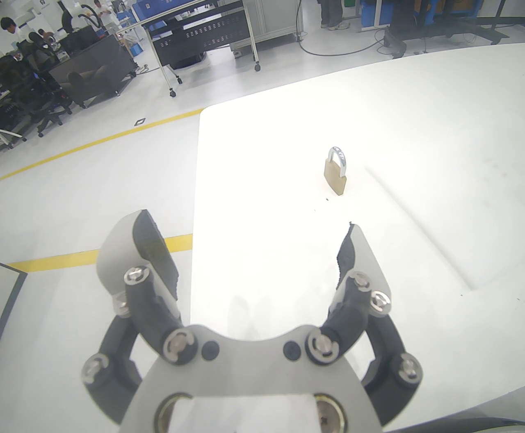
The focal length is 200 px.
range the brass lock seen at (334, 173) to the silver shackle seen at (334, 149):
3.3 cm.
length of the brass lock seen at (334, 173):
6.4 cm.
